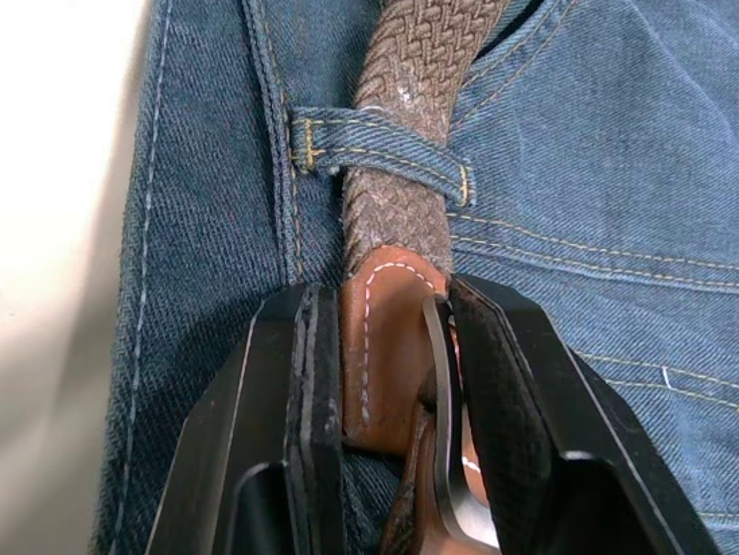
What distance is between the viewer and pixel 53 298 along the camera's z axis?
9.2 cm

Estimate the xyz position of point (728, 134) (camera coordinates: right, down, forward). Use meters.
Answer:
(0.142, -0.057, 0.212)

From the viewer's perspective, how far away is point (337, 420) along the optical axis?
0.066 meters

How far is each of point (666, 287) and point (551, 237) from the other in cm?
4.9

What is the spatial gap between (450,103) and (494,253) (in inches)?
1.55

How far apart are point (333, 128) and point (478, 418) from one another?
0.207 ft

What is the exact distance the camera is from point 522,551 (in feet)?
0.218

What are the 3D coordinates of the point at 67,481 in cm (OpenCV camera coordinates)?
(-5.0, 3.4, 8.6)

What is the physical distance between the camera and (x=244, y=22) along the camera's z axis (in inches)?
4.46

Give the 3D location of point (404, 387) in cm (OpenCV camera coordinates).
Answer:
(0.6, 2.0, 9.5)

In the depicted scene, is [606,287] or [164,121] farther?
[606,287]

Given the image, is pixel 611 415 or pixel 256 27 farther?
pixel 256 27

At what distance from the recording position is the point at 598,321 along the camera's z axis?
0.149 metres

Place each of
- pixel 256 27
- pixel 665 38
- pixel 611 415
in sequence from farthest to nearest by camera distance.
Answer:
pixel 665 38 > pixel 256 27 > pixel 611 415

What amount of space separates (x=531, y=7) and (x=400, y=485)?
0.478ft

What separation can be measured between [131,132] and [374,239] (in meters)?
0.055

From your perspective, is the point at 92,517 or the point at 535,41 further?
the point at 535,41

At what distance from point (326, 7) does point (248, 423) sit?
0.103 metres

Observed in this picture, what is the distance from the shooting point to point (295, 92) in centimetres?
11.3

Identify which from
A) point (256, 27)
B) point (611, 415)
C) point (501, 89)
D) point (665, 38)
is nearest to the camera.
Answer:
point (611, 415)

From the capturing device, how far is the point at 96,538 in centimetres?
8.0

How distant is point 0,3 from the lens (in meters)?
0.101

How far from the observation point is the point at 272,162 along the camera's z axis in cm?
10.6
